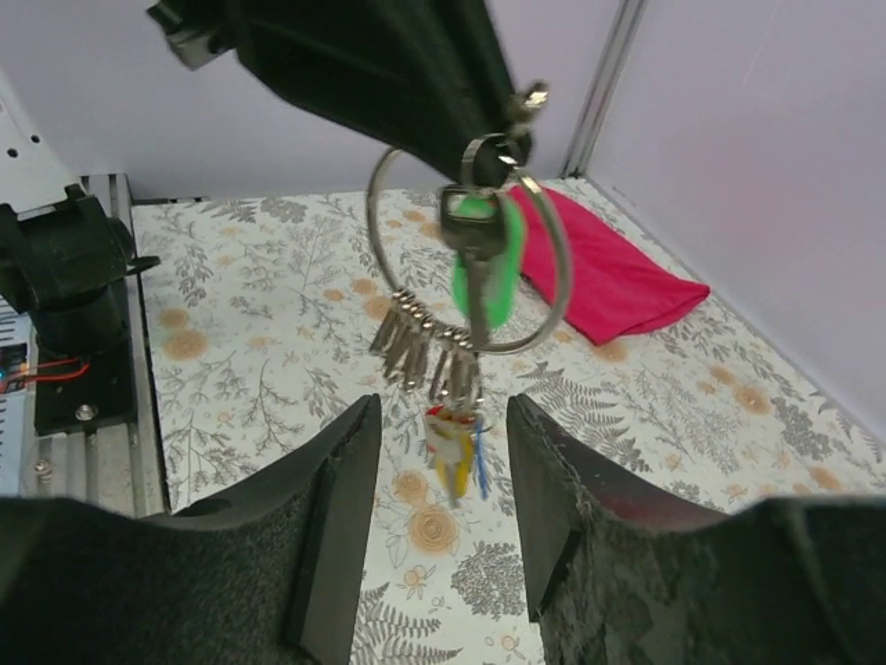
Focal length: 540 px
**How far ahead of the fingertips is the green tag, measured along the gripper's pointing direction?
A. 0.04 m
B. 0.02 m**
A

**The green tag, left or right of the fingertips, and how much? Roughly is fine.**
right: 0.02 m

